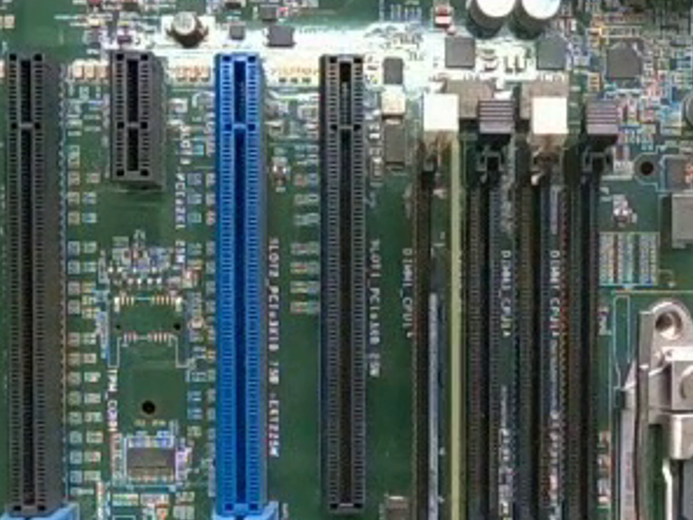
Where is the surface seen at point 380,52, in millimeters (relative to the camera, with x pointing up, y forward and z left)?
(42, 192, -7)

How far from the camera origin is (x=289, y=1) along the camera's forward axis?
0.632 feet

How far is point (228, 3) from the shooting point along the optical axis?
0.19m

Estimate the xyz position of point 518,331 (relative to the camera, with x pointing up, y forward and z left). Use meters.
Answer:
(-0.015, 0.188, -0.035)

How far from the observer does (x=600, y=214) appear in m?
0.19

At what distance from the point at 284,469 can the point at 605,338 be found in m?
0.07

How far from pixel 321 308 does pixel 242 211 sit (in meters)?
0.03

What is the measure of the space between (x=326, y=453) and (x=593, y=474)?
55 millimetres

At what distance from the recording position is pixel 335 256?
0.19 m

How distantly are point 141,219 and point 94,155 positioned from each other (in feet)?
0.05

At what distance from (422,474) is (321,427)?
2.3 centimetres

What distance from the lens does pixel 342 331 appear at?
0.19 metres

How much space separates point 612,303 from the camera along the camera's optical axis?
0.19 meters

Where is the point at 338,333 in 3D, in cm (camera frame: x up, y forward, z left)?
(-1.5, 18.6, 0.2)

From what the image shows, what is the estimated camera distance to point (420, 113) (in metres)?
0.19

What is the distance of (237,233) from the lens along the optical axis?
18.4cm

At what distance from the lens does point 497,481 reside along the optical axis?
18.6cm

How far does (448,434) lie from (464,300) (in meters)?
0.03
